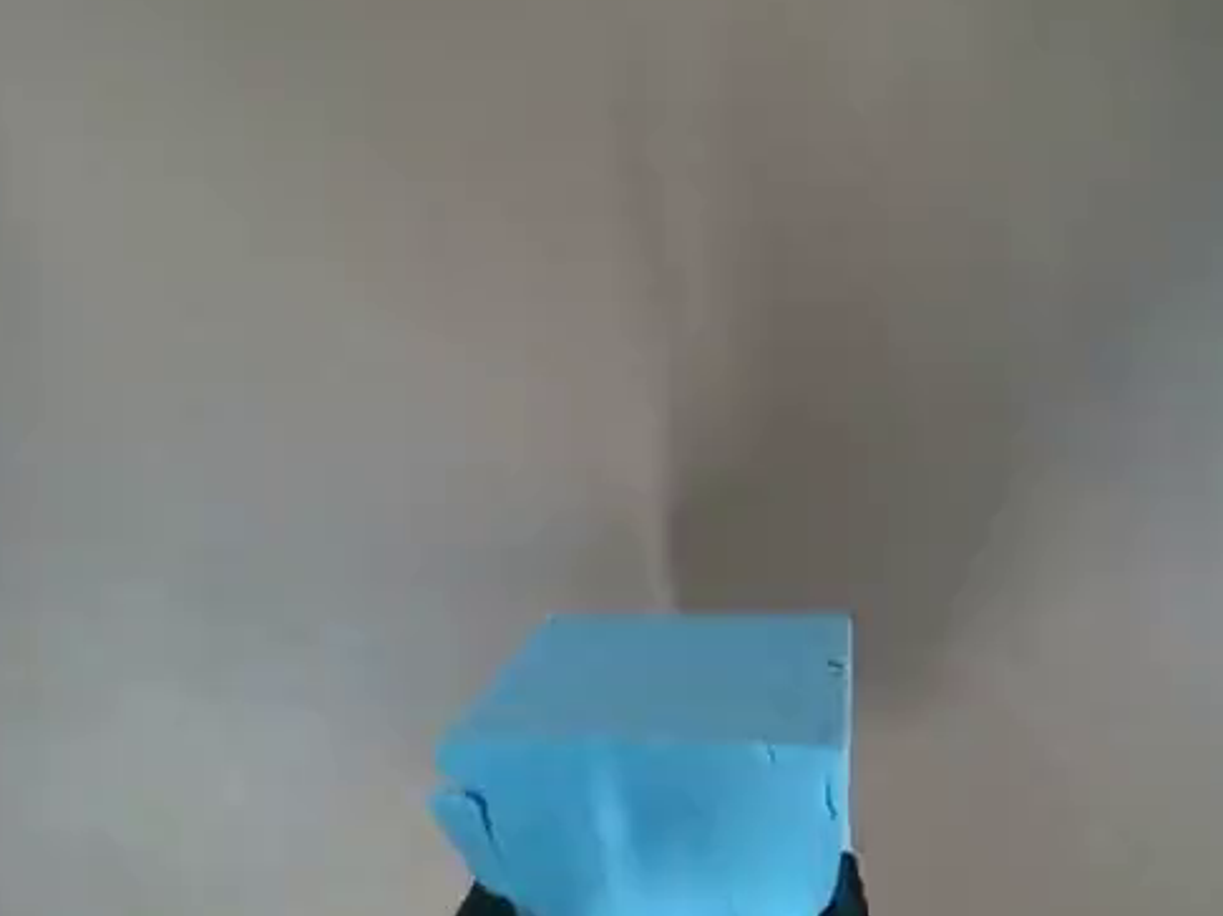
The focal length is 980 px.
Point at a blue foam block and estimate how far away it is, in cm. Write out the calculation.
Location: (645, 783)
Opposite edges: (469, 863), (836, 863)
Span in the image = 836 - 469 = 367 px
Actual span ≈ 4.9 cm
Distance from the camera = focal length · actual span / span in the image = 980 · 4.9 / 367 = 13.1 cm
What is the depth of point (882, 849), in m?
0.257
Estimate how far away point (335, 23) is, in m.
0.207
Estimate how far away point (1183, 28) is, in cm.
21.4
